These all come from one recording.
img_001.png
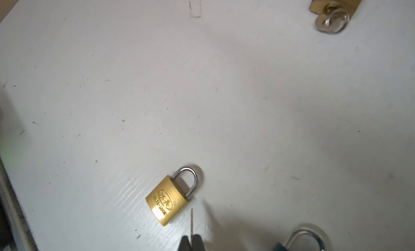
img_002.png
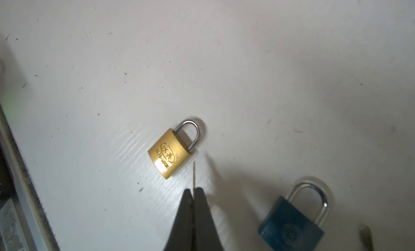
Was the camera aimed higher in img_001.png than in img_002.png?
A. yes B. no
A
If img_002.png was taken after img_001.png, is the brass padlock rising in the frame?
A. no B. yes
B
